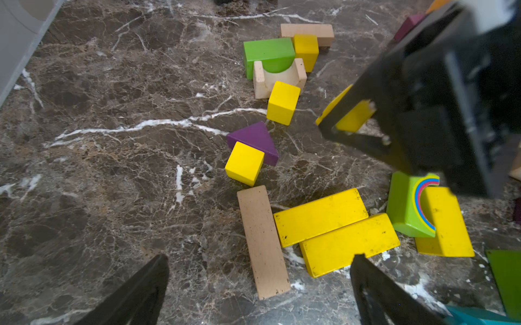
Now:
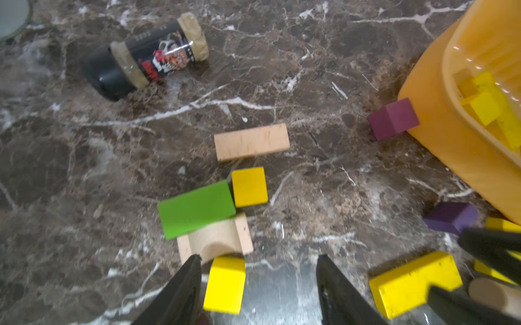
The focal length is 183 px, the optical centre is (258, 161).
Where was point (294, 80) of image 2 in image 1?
[337, 10]
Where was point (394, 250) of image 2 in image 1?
hidden
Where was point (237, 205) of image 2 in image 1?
[296, 51]
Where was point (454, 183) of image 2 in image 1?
hidden
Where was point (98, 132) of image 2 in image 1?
[203, 20]
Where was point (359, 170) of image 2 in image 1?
hidden
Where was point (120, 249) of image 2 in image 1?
[206, 83]
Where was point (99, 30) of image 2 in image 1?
out of view
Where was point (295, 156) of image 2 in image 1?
[336, 51]
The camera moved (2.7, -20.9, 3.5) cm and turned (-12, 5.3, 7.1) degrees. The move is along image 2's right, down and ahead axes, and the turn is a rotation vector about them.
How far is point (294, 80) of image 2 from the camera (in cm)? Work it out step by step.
In image 1: (337, 10)
Lens distortion: small, but non-square pixels can throw off triangulation
Estimated depth ≈ 21.4 cm
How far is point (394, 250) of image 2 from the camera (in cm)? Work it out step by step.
In image 1: hidden, so can't triangulate
Estimated depth ≈ 20.0 cm
